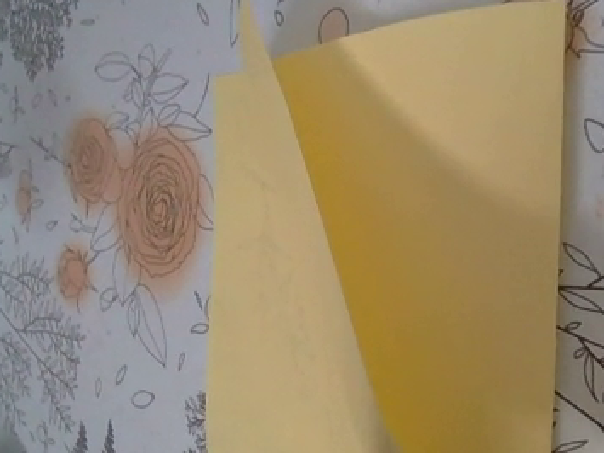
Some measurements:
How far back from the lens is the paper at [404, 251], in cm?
13 cm.

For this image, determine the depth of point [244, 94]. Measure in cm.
17 cm.

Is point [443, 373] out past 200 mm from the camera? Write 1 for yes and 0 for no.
0

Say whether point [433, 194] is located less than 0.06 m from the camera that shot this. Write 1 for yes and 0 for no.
0

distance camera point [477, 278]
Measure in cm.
12 cm.

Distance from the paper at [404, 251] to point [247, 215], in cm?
5 cm.

